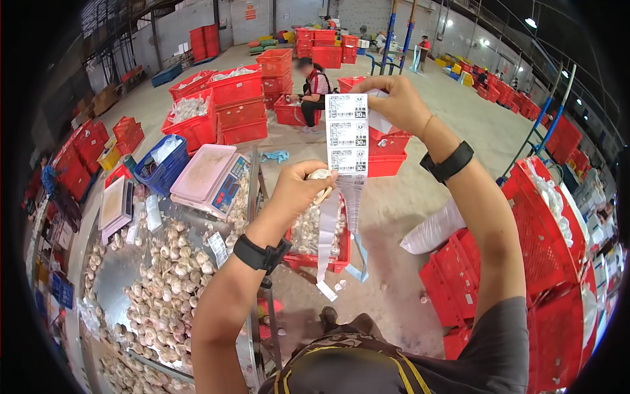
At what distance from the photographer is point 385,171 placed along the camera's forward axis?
79.85 inches

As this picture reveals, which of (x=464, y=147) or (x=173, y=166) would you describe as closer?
(x=464, y=147)

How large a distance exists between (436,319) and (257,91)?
282.5 cm

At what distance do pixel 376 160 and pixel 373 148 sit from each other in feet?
0.45

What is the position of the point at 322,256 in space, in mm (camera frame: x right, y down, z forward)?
(-19, 294, 996)

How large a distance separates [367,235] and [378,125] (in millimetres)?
1519

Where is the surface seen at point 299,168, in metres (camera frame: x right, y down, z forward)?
(-0.040, -0.043, 0.296)

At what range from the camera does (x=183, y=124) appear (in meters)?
1.16

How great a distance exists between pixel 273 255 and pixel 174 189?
0.78m

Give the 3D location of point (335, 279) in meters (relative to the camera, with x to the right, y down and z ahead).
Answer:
(0.066, 0.606, 1.431)

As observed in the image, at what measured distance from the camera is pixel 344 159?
1.008 feet

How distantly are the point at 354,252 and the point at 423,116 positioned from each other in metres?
1.48

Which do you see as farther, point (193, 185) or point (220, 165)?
point (220, 165)

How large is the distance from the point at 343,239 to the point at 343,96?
1296mm

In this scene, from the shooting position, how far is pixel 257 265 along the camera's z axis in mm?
243

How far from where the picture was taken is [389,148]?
183.5 cm

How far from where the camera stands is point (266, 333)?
113.9cm

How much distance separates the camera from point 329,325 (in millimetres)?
1196

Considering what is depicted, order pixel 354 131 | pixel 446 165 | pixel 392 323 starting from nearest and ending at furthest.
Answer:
pixel 446 165
pixel 354 131
pixel 392 323

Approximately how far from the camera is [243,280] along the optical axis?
241 mm

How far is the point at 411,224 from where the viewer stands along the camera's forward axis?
6.132ft

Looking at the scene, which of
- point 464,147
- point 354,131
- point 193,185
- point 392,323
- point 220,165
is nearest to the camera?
point 464,147

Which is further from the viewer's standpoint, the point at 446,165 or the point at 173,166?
the point at 173,166
